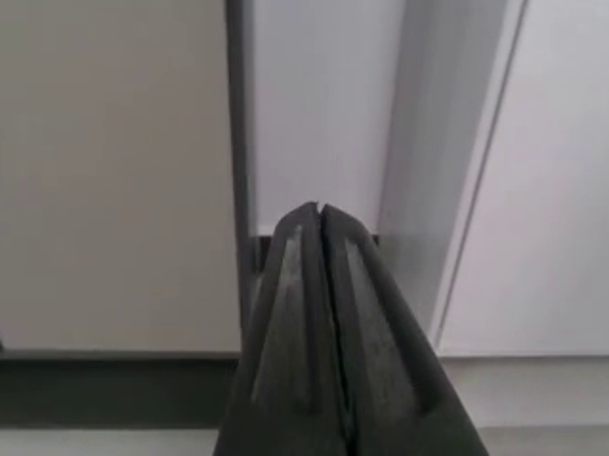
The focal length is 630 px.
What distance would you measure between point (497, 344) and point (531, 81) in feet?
0.85

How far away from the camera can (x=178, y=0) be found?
36.7 centimetres

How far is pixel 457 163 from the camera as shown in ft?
1.56

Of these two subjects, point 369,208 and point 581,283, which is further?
point 369,208

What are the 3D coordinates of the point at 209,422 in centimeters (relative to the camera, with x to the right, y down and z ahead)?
(-9.9, 20.3, 63.6)

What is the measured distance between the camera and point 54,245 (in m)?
0.48

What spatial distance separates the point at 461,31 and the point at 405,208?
0.695 feet

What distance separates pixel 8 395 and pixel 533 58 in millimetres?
588

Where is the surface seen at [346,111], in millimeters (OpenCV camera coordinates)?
(45, -127, 695)

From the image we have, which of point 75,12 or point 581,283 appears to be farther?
point 581,283

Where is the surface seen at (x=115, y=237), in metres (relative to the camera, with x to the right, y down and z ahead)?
(-0.145, 0.008, 0.473)

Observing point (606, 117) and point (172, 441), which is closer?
point (606, 117)

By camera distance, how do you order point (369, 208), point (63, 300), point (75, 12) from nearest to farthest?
point (75, 12), point (63, 300), point (369, 208)

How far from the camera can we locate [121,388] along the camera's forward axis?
65.2cm

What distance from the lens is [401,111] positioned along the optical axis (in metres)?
0.65

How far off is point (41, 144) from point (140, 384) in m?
0.33

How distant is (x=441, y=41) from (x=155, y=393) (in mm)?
444

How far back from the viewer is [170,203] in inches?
17.94

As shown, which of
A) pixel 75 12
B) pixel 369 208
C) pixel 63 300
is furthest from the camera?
pixel 369 208

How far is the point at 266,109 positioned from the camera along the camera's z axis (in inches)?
27.26

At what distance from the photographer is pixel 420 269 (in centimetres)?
57.7

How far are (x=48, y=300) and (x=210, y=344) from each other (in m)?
0.14

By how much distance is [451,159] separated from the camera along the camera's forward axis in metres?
0.48
